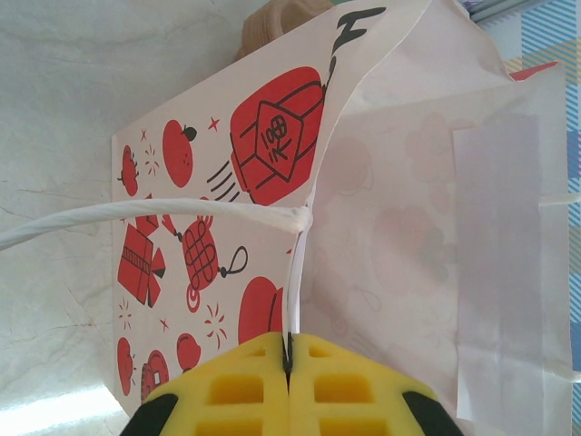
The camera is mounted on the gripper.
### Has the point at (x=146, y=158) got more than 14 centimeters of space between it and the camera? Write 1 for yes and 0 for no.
1

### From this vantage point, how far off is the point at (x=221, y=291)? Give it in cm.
14.7 centimeters

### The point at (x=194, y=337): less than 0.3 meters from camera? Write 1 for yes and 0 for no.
1

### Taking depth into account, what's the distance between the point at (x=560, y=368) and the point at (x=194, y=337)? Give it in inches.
6.5 inches

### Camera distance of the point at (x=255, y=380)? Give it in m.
0.069 meters

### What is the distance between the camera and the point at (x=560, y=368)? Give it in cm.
15.6 centimeters

